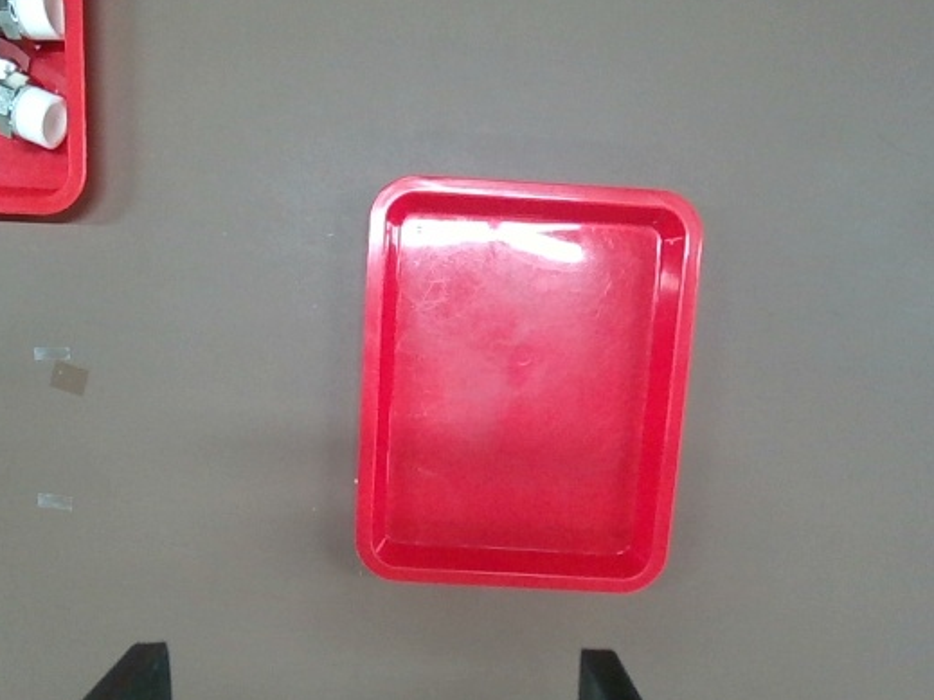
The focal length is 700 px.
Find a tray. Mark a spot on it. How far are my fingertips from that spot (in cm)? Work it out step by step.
Where the fingertips would meet: pixel (381, 663), depth ≈ 16.4 cm
Tray: pixel (528, 326), depth ≈ 58.5 cm
Ahead = object depth - fingertip depth = 58.5 - 16.4 = 42.1 cm
Right of the fingertips ≈ 9.5 cm
Down from the fingertips ≈ -12.9 cm
Distance = √(ahead² + right² + down²) = √(42.1² + 9.5² + (-12.9)²) = 45.0 cm
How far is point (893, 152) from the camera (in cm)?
56.1
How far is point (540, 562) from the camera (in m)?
0.601
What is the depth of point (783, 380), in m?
0.590
